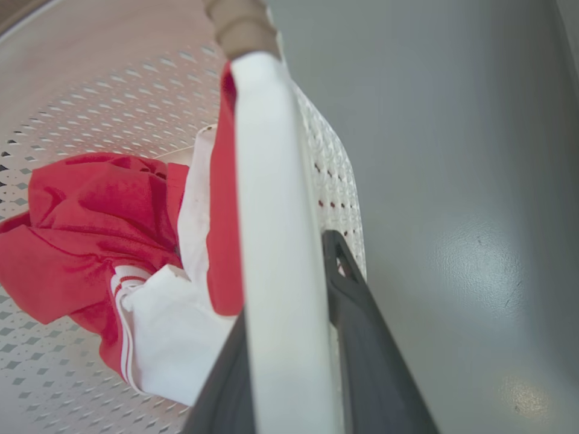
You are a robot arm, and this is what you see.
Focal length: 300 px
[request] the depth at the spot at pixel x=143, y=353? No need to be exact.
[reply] Approx. 7in
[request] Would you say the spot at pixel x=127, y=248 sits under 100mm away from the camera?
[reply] No
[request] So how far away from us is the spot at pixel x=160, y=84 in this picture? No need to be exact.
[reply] Approx. 7in
